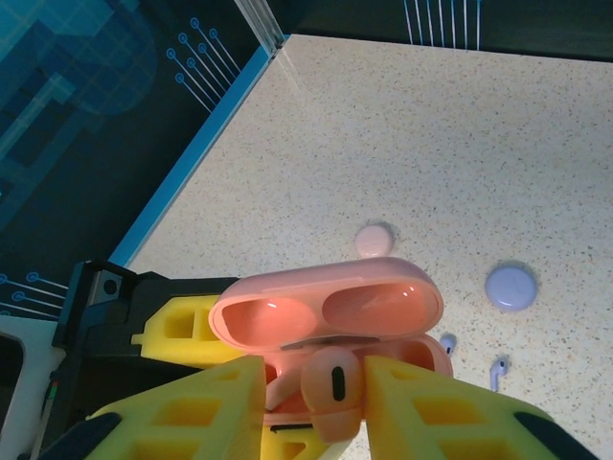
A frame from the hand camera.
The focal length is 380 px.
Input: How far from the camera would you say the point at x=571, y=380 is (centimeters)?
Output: 35.7 cm
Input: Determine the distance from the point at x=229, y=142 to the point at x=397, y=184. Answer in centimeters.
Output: 33.8 cm
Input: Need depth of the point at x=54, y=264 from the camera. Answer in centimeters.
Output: 63.6 cm
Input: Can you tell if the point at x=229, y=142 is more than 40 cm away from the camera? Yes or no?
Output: Yes
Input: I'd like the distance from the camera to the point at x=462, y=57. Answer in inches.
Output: 22.4 in
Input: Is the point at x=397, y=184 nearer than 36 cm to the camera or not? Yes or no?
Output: No
